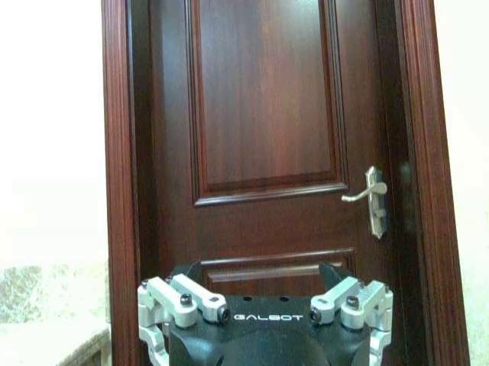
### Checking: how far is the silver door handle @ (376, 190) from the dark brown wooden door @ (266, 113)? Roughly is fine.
About 34 cm

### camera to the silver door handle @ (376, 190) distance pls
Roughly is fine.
About 64 cm

